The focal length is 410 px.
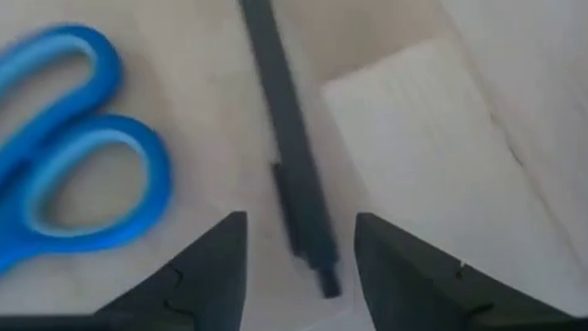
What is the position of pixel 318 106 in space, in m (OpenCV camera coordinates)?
(0.009, -0.021, 0.144)

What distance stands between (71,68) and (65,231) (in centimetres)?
6.1

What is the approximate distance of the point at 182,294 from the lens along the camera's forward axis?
0.202ft

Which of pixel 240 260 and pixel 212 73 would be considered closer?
pixel 240 260

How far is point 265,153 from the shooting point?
14.2 centimetres

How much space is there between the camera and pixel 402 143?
0.462 feet

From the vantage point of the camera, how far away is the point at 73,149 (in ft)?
0.42

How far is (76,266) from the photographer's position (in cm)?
13.5

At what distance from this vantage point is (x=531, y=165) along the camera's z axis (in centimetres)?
13.8

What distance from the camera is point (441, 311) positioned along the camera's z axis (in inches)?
2.56

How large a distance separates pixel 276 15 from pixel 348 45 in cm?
2.9

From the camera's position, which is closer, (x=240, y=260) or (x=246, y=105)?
(x=240, y=260)

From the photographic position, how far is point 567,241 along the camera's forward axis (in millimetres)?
134

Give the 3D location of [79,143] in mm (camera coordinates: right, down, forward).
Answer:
(-70, -7, 129)

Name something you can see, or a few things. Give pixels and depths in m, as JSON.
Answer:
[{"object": "black pen", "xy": [276, 101], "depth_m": 0.141}]

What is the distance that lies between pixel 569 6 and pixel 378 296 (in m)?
0.13

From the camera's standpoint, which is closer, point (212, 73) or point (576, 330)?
point (576, 330)

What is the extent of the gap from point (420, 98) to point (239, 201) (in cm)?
7.2
